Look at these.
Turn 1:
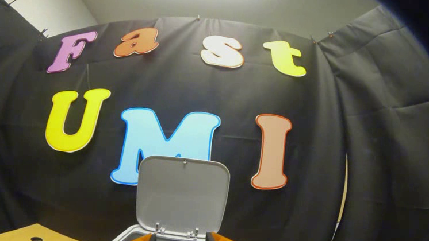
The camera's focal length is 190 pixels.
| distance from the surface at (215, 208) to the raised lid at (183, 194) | 7.5 centimetres |
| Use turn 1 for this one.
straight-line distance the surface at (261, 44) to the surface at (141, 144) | 76.3 centimetres |
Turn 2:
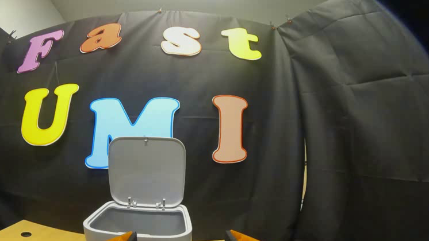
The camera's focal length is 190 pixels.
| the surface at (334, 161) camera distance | 58.7 centimetres |
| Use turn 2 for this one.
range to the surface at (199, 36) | 83.5 centimetres |
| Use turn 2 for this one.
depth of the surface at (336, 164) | 57.6 centimetres |
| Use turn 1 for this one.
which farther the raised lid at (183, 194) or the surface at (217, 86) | The surface at (217, 86) |
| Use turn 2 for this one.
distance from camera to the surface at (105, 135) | 57.0 centimetres |
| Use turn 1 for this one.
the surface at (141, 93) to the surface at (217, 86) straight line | 28.4 centimetres |
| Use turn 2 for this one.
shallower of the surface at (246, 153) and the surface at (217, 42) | The surface at (246, 153) |
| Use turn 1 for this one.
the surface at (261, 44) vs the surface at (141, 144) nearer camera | The surface at (141, 144) |
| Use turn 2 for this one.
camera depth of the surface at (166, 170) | 40.0 centimetres |
